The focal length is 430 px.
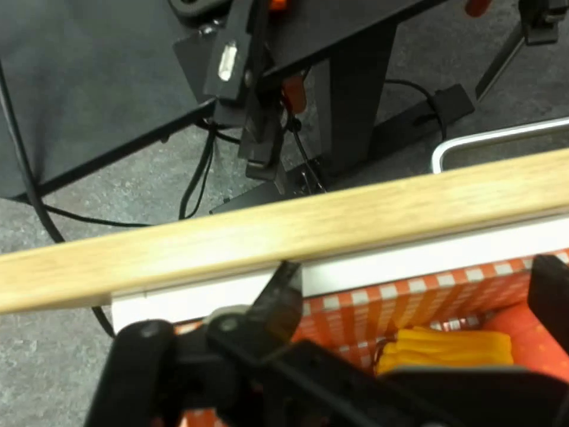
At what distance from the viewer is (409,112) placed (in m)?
0.960

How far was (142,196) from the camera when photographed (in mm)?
1034

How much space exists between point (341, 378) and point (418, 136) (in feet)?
3.069

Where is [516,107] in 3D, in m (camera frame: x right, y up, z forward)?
(0.537, 0.246, 0.966)

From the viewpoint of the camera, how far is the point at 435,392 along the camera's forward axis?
88 mm

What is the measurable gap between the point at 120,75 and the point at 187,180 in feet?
2.550

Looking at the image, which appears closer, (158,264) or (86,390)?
(158,264)

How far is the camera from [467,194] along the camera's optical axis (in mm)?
151

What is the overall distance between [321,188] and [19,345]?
74.7 cm

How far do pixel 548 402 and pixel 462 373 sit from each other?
1.7 centimetres

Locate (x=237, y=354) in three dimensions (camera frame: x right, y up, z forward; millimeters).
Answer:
(-11, -34, 105)

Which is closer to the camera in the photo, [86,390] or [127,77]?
[127,77]

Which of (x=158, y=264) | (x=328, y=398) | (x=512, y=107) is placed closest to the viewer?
(x=328, y=398)

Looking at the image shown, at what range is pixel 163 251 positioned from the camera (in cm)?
15.8

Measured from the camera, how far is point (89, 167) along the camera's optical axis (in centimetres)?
25.9

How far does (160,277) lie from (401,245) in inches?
3.46

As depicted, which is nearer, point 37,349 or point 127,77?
point 127,77

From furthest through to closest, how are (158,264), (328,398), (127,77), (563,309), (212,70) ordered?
1. (127,77)
2. (212,70)
3. (158,264)
4. (563,309)
5. (328,398)

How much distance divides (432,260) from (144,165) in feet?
3.191

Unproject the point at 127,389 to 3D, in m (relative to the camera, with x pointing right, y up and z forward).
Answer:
(-0.032, -0.036, 0.091)

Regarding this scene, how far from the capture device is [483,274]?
15.8cm

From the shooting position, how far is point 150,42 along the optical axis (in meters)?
0.262

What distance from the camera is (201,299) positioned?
0.535 feet
